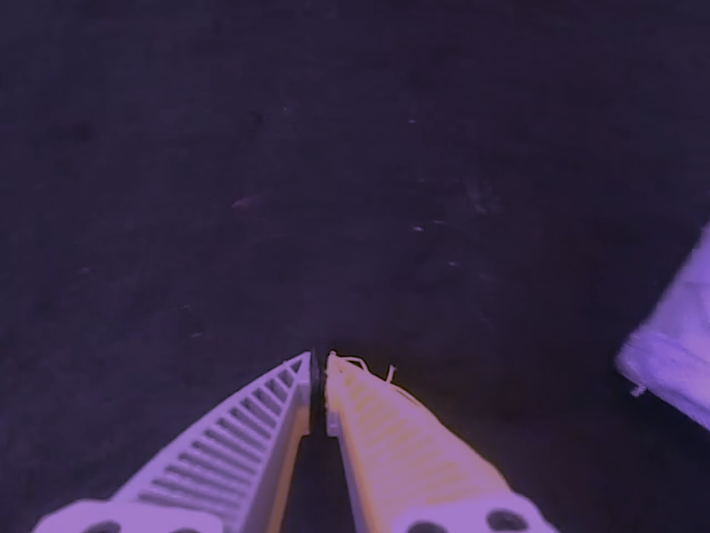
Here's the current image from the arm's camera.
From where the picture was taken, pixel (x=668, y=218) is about 148 mm away.
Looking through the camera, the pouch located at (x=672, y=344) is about 134 mm away.
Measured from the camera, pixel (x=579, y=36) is 154 mm away.
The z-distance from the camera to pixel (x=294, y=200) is 147 mm.
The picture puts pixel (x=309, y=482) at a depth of 138 mm.
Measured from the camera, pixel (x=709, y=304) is 134 mm away.
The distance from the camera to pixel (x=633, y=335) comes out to 142 mm.
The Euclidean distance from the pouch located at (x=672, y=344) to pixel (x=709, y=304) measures 15 mm.
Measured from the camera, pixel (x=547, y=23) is 154 mm away.
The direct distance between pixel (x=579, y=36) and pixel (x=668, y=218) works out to 61 mm.
